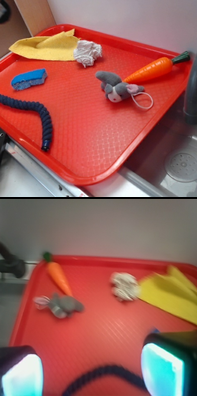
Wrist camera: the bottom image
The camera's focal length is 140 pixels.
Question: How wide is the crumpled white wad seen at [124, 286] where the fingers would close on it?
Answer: About 5.3 cm

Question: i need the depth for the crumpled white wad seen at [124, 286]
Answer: About 28.5 cm

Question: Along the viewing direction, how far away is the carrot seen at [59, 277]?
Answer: About 29.6 cm

